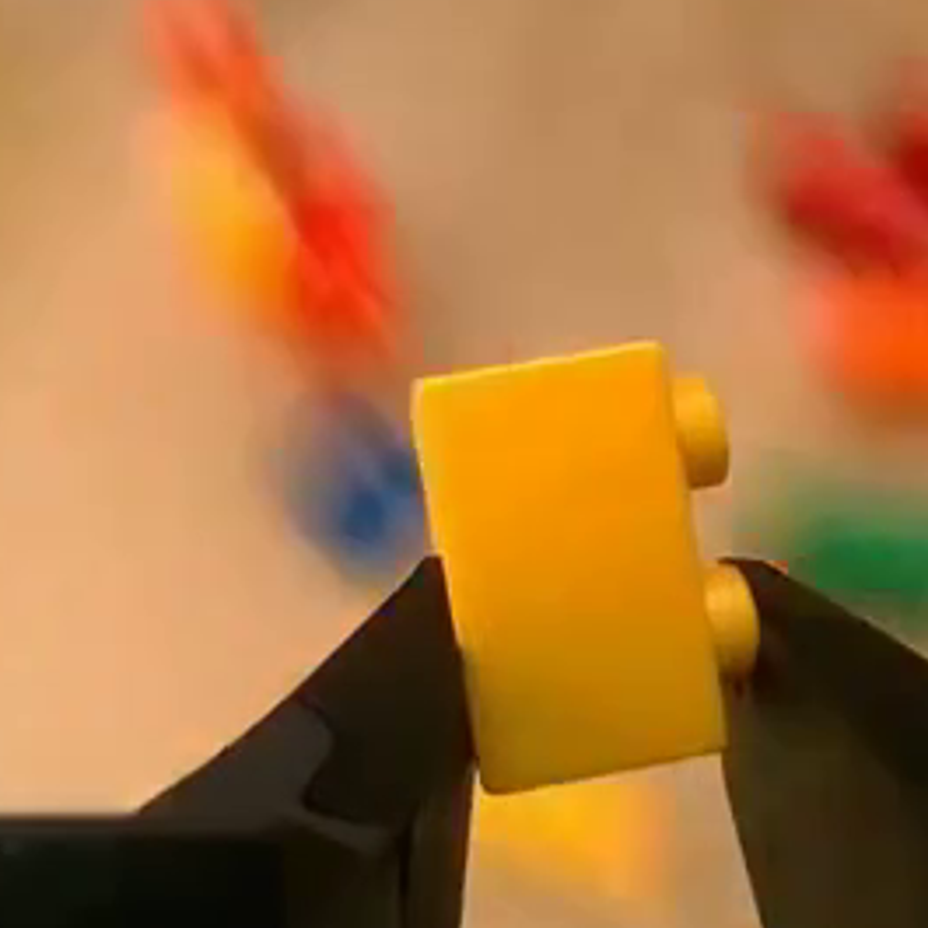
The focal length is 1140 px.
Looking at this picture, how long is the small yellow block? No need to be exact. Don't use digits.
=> three centimetres
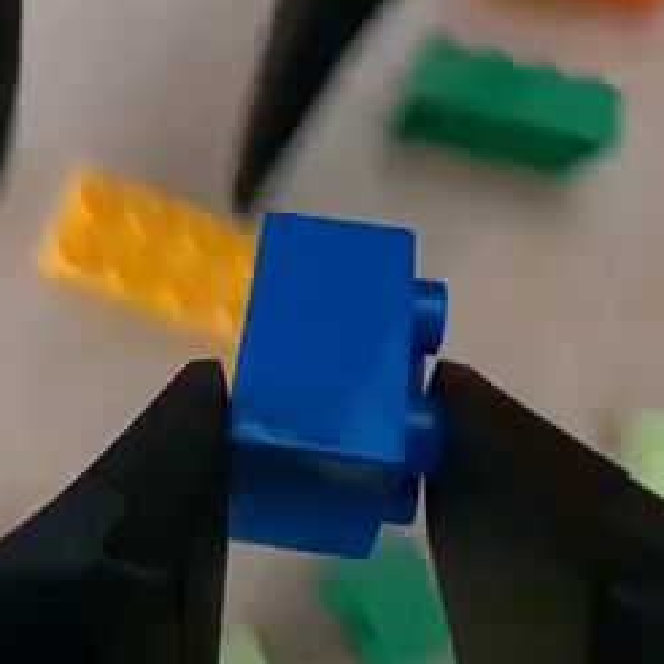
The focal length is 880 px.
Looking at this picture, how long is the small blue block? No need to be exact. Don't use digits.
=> four centimetres
